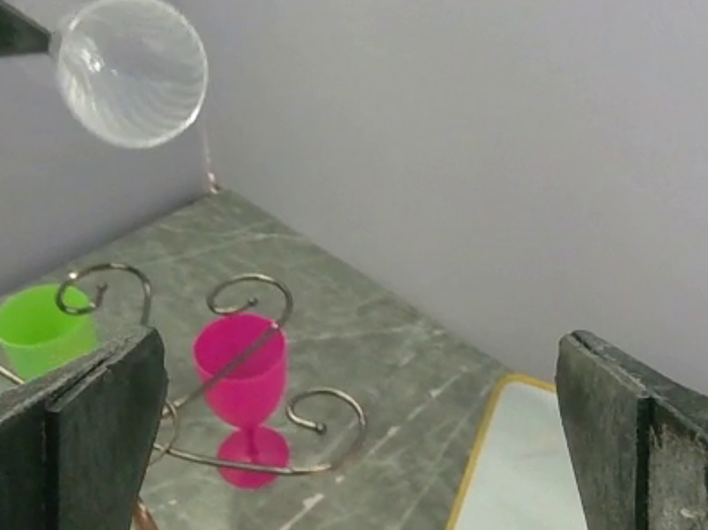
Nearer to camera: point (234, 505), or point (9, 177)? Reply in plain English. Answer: Point (234, 505) is nearer the lens.
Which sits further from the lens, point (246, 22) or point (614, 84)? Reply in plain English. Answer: Looks like point (246, 22).
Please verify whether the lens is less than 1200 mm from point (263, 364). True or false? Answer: true
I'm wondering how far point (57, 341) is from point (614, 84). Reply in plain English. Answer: I'd say 535 mm.
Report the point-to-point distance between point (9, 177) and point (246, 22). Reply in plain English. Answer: I'd say 355 mm.
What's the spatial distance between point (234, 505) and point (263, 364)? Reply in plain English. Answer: The distance is about 151 mm.
